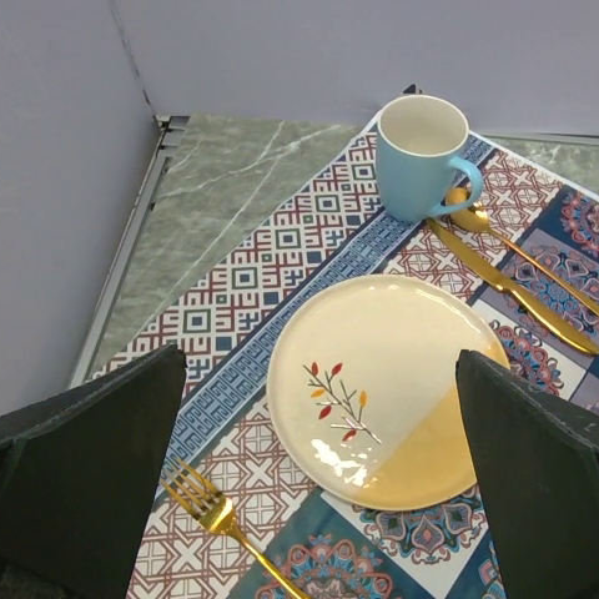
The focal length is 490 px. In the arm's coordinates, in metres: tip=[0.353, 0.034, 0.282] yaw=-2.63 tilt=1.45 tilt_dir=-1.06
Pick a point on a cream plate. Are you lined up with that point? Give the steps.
Cream plate: at (363, 406)
Spot straight below the gripper: (326, 511)
Gap right in the image ≈ 0.029 m
Gap up in the image ≈ 0.081 m
Image right, in the arm's axes = (cos(yaw), sin(yaw)) = (cos(-2.63), sin(-2.63)) = (-0.872, -0.490)
Image up, in the arm's axes = (-sin(yaw), cos(yaw)) = (0.490, -0.872)
Move = gap right × image right + gap up × image up = 0.029 × (-0.872, -0.490) + 0.081 × (0.490, -0.872) = (0.014, -0.085) m
New position = tip + move = (0.353, 0.034) + (0.014, -0.085) = (0.367, -0.051) m
Distance to move = √(0.014² + (-0.085)²) = 0.086 m
Lined up (within 0.02 m)? 0.086 ≥ 0.02, so no
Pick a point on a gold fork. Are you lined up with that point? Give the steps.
Gold fork: at (209, 506)
Spot straight below the gripper: (326, 511)
Gap right in the image ≈ -0.090 m
Gap up in the image ≈ 0.001 m
Image right, in the arm's axes = (cos(yaw), sin(yaw)) = (cos(-2.63), sin(-2.63)) = (-0.872, -0.490)
Image up, in the arm's axes = (-sin(yaw), cos(yaw)) = (0.490, -0.872)
Move = gap right × image right + gap up × image up = -0.090 × (-0.872, -0.490) + 0.001 × (0.490, -0.872) = (0.079, 0.043) m
New position = tip + move = (0.353, 0.034) + (0.079, 0.043) = (0.432, 0.077) m
Distance to move = √(0.079² + 0.043²) = 0.090 m
Lined up (within 0.02 m)? 0.090 ≥ 0.02, so no
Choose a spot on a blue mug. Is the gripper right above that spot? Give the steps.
Blue mug: at (422, 130)
Spot straight below the gripper: (326, 511)
Gap right in the image ≈ 0.083 m
Gap up in the image ≈ 0.328 m
Image right, in the arm's axes = (cos(yaw), sin(yaw)) = (cos(-2.63), sin(-2.63)) = (-0.872, -0.490)
Image up, in the arm's axes = (-sin(yaw), cos(yaw)) = (0.490, -0.872)
Move = gap right × image right + gap up × image up = 0.083 × (-0.872, -0.490) + 0.328 × (0.490, -0.872) = (0.088, -0.327) m
New position = tip + move = (0.353, 0.034) + (0.088, -0.327) = (0.441, -0.293) m
Distance to move = √(0.088² + (-0.327)²) = 0.339 m
Lined up (within 0.02 m)? 0.339 ≥ 0.02, so no
